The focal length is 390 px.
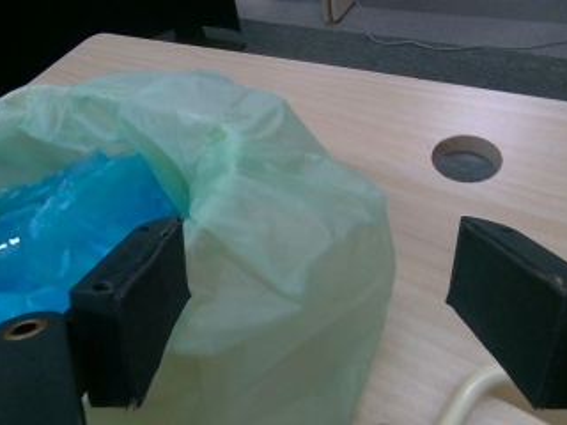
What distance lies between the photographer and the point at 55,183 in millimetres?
194

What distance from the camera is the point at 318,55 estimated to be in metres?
1.53

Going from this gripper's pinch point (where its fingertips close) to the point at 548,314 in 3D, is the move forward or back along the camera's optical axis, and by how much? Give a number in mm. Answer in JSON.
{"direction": "back", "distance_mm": 44}

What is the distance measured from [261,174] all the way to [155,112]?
0.06 m

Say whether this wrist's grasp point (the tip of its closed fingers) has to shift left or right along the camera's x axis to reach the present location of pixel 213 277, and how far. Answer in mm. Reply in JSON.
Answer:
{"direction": "left", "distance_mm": 29}

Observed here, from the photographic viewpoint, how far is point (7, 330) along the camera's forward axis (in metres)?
0.06

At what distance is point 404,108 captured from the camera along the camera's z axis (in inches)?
13.40

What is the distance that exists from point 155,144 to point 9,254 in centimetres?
8.5

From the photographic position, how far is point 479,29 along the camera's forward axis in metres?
1.44

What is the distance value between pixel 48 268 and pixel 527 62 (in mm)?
1531

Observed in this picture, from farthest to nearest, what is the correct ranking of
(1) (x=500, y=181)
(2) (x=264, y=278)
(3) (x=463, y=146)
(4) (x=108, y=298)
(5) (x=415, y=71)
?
(5) (x=415, y=71), (3) (x=463, y=146), (1) (x=500, y=181), (2) (x=264, y=278), (4) (x=108, y=298)

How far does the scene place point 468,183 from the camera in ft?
0.92

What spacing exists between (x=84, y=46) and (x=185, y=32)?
1.14 meters

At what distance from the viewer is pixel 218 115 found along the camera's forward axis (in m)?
0.15

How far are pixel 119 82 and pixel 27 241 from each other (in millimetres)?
84

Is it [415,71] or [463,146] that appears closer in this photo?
[463,146]

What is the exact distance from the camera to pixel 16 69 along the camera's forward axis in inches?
45.17

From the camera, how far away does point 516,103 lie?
12.53 inches

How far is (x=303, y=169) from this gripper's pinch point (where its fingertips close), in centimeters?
3.6

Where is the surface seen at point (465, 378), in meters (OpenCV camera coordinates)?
(0.098, 0.090, 0.207)

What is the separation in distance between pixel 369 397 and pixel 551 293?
16.8 cm

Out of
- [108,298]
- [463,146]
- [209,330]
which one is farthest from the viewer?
[463,146]

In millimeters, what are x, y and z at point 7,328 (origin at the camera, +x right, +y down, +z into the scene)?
(-44, 19, 61)

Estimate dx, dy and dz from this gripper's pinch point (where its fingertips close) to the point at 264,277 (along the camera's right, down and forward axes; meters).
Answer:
(-0.014, 0.013, 0.007)

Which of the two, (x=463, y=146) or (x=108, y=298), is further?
(x=463, y=146)

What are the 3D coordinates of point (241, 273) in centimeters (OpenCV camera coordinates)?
(-1.3, 1.9, 12.0)

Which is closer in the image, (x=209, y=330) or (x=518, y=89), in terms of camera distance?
(x=209, y=330)
